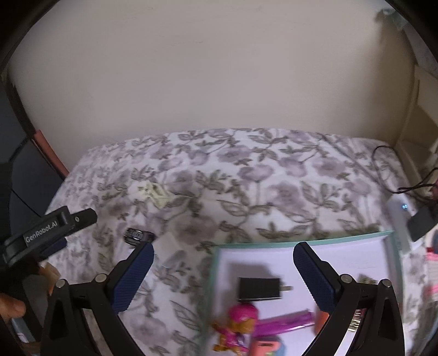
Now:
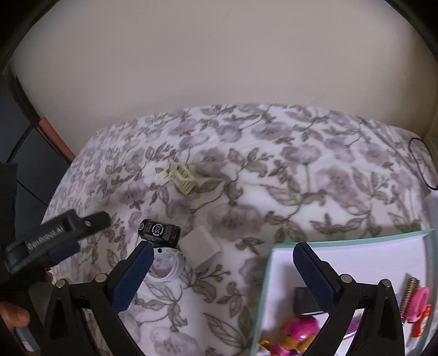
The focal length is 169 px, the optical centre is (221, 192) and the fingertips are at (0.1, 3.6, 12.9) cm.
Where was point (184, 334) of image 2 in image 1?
[156, 319]
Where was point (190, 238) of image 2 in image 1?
[161, 242]
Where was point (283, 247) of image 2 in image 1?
[228, 248]
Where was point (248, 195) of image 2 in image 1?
[207, 208]
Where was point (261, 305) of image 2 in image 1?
[210, 294]
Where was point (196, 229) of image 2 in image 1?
[166, 235]
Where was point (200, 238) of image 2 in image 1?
[169, 242]
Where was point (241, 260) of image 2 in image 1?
[199, 259]
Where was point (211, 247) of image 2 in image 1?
[176, 249]
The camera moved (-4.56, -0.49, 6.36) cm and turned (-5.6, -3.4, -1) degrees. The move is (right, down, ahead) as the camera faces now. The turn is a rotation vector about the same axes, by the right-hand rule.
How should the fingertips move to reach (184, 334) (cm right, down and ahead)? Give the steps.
Same point in image 1: (156, 319)
Lens distortion: too large to triangulate
Depth ≈ 15.4 cm
Right of the camera ≈ -4.7 cm
Down from the camera ≈ 18.0 cm
From the fingertips = (right, down, depth) − fingertips = (-4.7, 18.0, 15.4) − (0.1, 3.6, 12.9) = (-4.8, 14.4, 2.5) cm
Between the fingers? no
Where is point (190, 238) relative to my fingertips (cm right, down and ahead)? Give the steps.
Same point in image 1: (161, 242)
Lens distortion: too large to triangulate
Depth ≈ 19.8 cm
Right of the camera ≈ -3.9 cm
Down from the camera ≈ 5.6 cm
From the fingertips = (right, down, depth) − fingertips = (-3.9, 5.6, 19.8) − (0.1, 3.6, 12.9) = (-4.0, 2.0, 6.9) cm
Between the fingers? no
